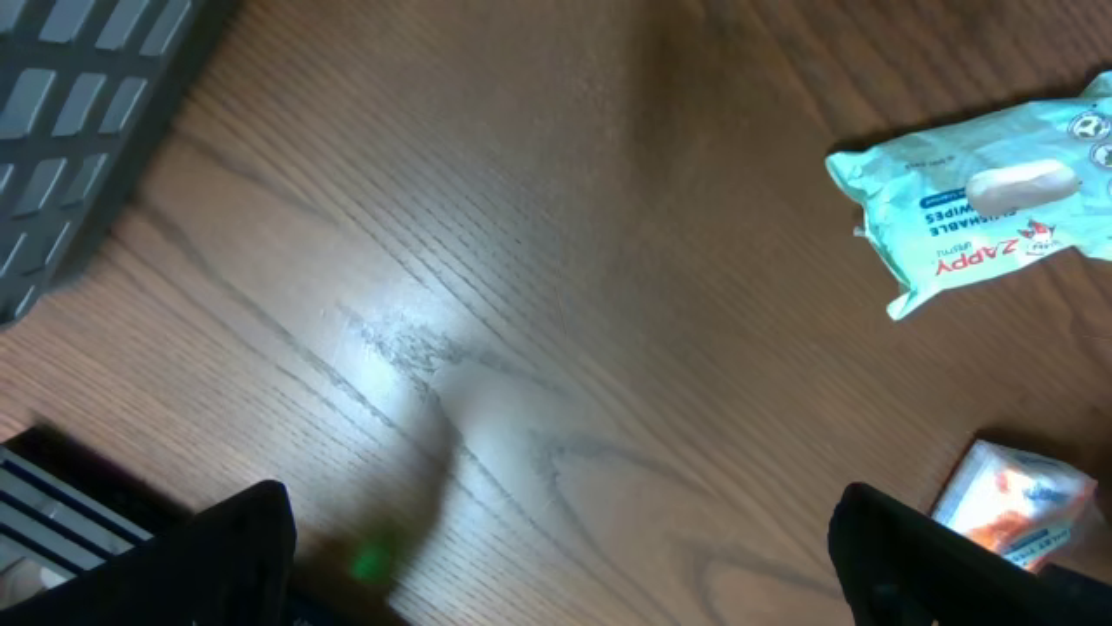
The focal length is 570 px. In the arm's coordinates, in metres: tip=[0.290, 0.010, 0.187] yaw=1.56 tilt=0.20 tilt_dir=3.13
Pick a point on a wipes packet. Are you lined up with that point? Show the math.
Wipes packet: at (947, 246)
Where the gripper would land: (558, 282)
Offset right in the picture: about 0.165 m
Offset up in the picture: about 0.026 m
Picture right, in the arm's axes = (cos(yaw), sin(yaw)) = (cos(1.56), sin(1.56)) = (0.011, 1.000)
Picture up, in the arm's axes = (-sin(yaw), cos(yaw)) = (-1.000, 0.011)
Move = offset right * picture right + offset up * picture up = 0.165 * (0.011, 1.000) + 0.026 * (-1.000, 0.011) = (-0.024, 0.165) m
Goal = tip + move = (0.290, 0.010) + (-0.024, 0.165) = (0.266, 0.175) m
Length of the move = sqrt((-0.024)^2 + 0.165^2) = 0.167 m
Lined up (within 0.02 m)? 0.167 >= 0.02, so no
